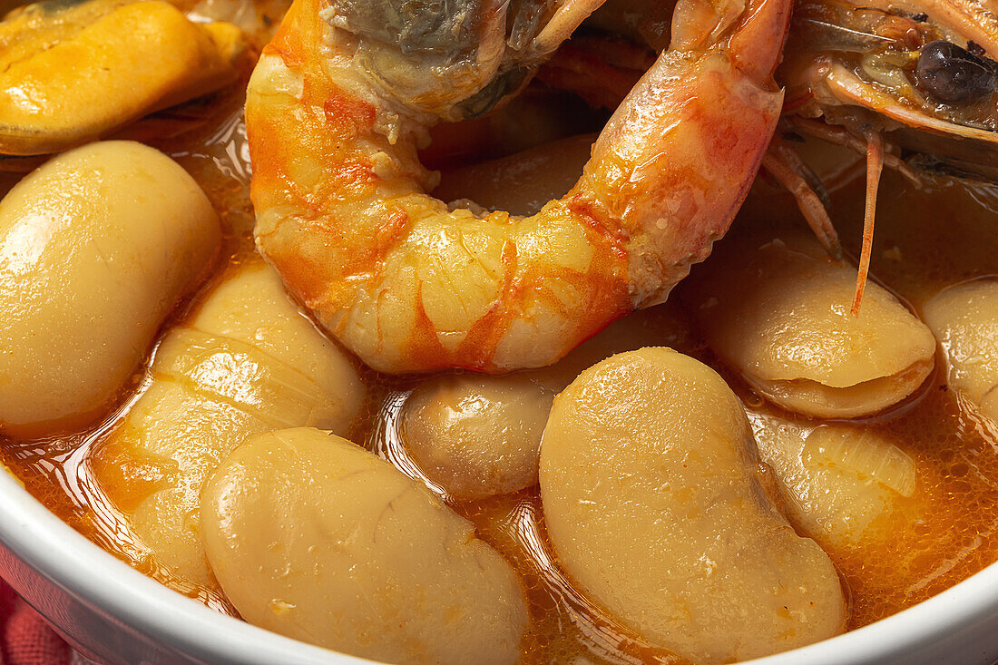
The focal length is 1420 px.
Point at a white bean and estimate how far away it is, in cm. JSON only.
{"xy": [220, 408], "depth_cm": 11.4}
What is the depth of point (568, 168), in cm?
12.6
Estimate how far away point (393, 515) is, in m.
0.104
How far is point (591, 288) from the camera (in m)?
0.111
